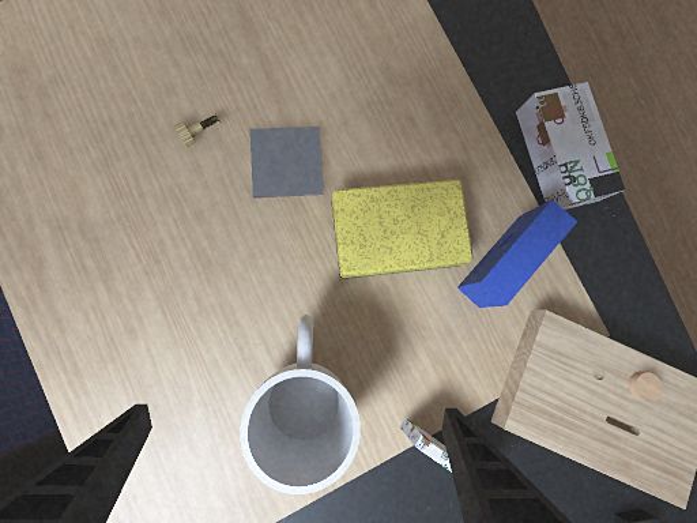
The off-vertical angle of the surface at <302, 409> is 90°.
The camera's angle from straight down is 9°.
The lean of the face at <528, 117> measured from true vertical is 0°.
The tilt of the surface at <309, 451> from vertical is 4°.
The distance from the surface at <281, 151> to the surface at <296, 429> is 23 cm.
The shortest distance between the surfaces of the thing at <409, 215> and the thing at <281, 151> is 1 cm.
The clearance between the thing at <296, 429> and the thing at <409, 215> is 4 cm.
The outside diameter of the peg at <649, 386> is 2 cm.
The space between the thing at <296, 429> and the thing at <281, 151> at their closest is 11 cm.
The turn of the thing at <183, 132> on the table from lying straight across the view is 31°.
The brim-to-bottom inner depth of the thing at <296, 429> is 8 cm.
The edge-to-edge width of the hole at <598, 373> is 1 cm.
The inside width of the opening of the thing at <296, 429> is 6 cm.
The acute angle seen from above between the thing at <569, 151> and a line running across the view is 75°.
